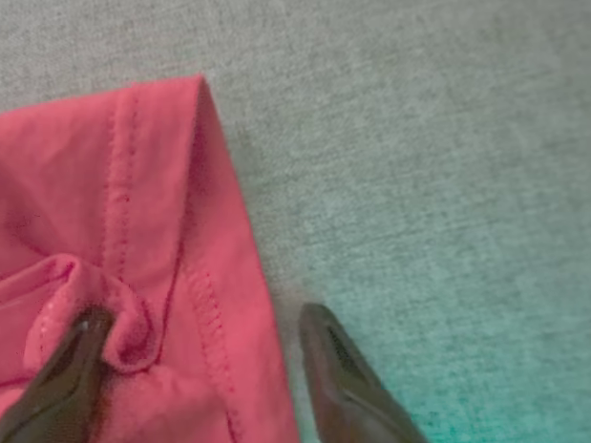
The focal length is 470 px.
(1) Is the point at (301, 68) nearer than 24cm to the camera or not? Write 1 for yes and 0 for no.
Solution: 1
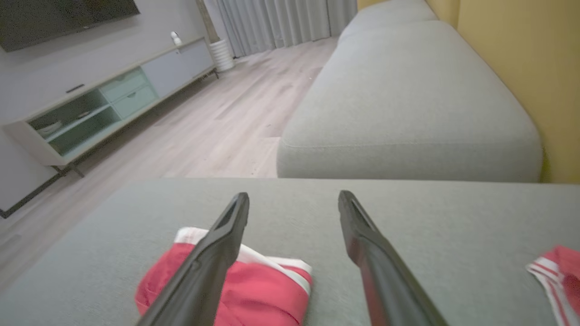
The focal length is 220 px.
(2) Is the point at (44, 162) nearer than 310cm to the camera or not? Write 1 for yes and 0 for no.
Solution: 1
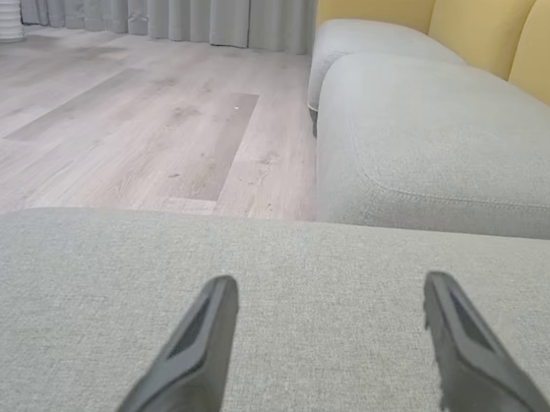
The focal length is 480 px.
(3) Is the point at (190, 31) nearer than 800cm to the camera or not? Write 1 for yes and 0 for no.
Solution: 1
